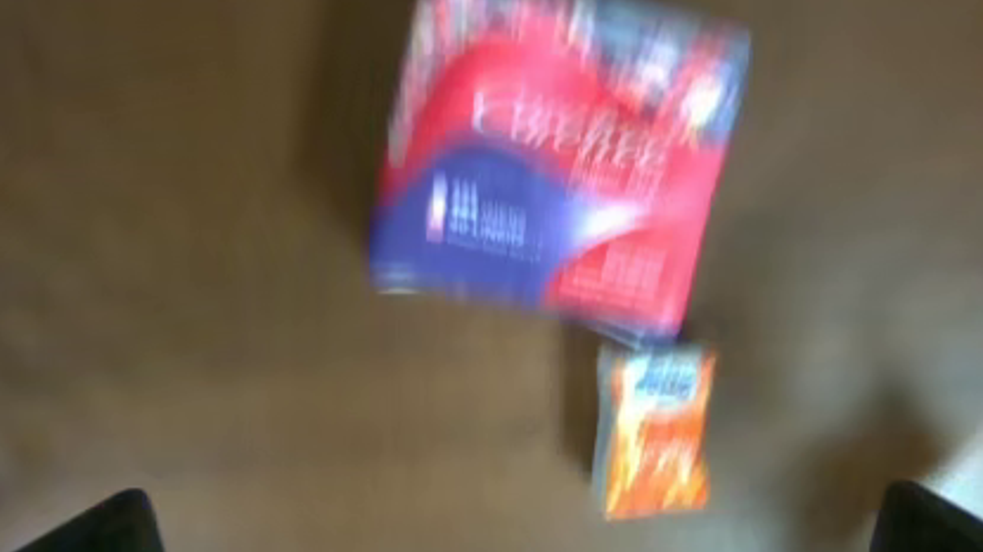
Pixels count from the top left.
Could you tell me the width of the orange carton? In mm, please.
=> 47mm
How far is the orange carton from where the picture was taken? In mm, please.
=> 336mm
